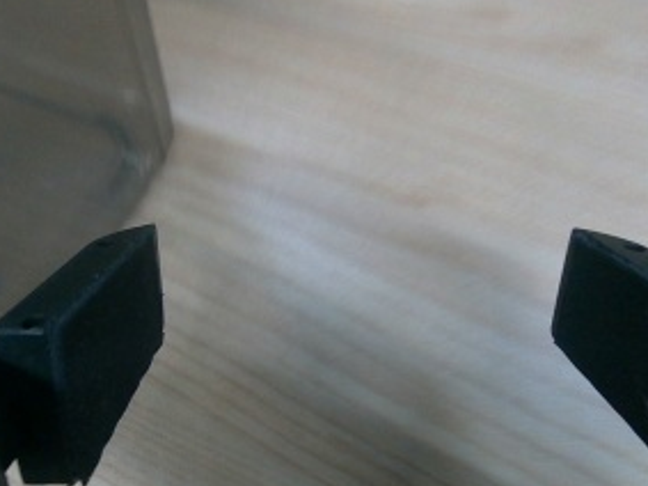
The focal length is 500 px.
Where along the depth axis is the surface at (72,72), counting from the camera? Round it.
18 centimetres
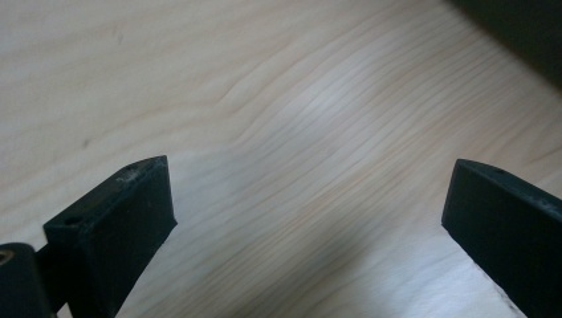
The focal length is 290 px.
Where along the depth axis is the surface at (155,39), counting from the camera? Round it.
17 centimetres
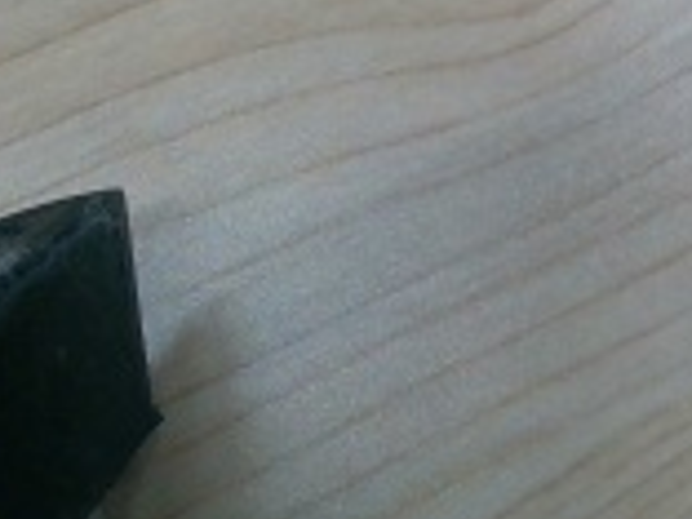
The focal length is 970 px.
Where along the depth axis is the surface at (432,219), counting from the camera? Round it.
10 centimetres
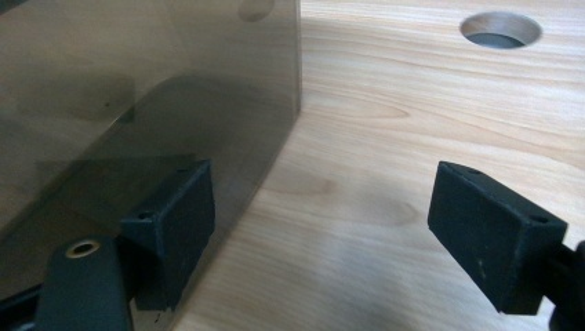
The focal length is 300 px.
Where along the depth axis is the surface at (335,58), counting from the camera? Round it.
22 centimetres
